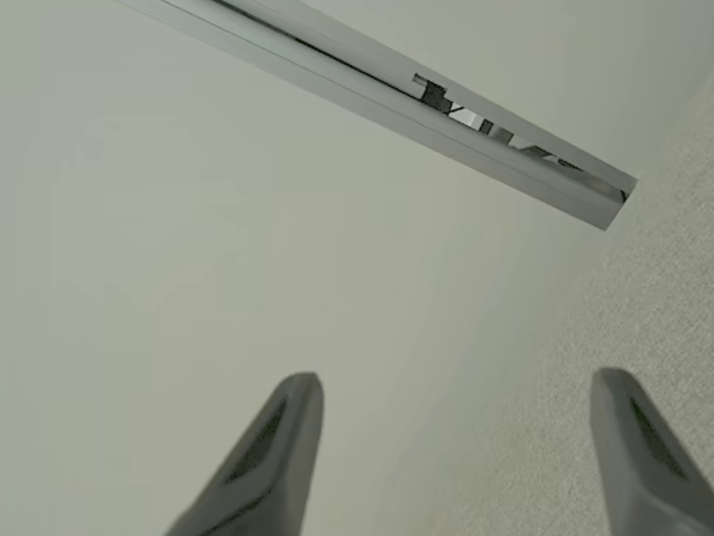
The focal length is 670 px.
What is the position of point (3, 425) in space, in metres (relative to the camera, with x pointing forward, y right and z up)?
(0.915, -0.458, -0.208)

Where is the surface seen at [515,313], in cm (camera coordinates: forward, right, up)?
(76.1, 18.4, -5.2)

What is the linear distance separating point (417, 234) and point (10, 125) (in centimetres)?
42.8

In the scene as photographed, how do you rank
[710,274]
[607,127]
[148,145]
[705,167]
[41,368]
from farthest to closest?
[41,368]
[148,145]
[607,127]
[705,167]
[710,274]

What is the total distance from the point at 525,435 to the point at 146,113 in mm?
520

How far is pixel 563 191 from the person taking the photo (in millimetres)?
701

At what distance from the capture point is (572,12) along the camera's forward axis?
0.62 meters

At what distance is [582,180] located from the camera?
0.70 metres

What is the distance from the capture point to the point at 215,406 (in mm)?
866

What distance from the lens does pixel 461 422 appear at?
2.733 feet

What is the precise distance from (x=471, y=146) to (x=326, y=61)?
16.5 cm

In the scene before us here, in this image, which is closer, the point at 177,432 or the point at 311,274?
the point at 311,274

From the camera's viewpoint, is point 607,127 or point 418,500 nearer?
point 607,127

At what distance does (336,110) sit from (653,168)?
1.202ft

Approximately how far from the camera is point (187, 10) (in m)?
0.67

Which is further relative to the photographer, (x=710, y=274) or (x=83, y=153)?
(x=83, y=153)

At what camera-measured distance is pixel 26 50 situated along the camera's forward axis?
70.6 cm

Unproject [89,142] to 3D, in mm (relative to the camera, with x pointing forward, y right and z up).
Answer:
(738, -270, 126)

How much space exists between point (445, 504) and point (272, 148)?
411mm

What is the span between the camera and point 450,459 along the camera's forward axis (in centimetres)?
85.9

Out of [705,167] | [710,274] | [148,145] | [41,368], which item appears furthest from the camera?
[41,368]

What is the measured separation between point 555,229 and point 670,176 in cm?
34.9

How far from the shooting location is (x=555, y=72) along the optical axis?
65.3 cm
